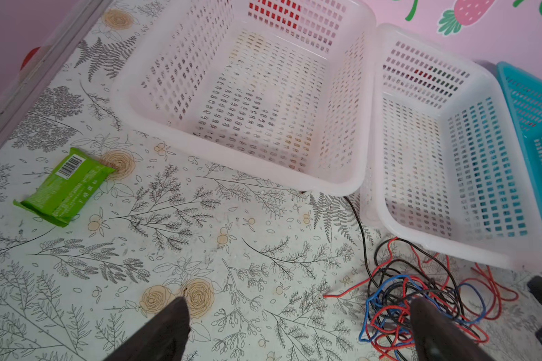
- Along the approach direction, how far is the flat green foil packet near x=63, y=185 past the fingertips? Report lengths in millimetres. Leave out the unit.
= 161
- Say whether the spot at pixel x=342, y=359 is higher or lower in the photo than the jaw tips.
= lower
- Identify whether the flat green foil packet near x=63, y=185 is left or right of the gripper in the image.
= left
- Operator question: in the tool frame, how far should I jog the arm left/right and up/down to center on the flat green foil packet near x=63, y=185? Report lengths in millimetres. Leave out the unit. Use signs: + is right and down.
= -256, 28
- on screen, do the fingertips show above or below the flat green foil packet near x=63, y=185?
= below
